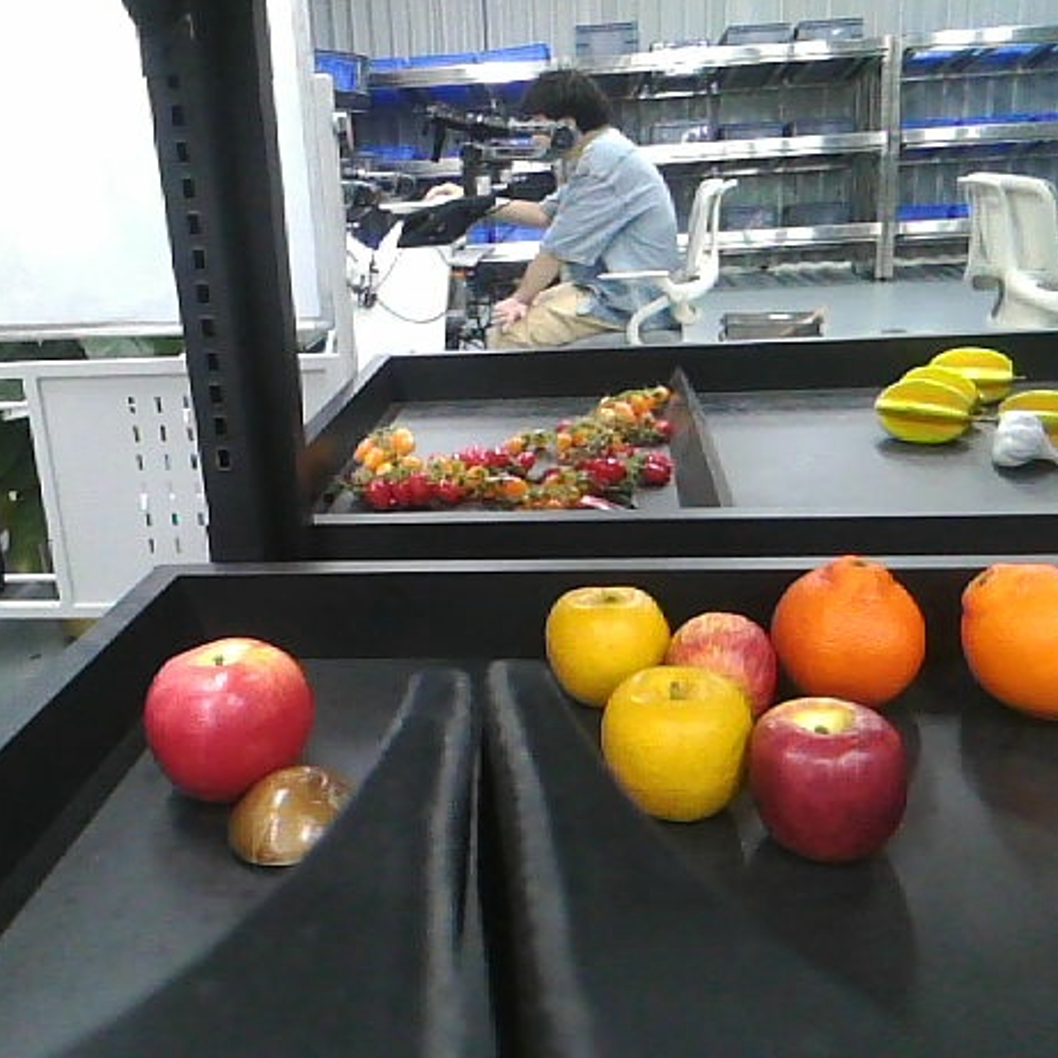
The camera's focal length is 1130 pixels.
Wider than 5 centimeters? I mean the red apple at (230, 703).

yes

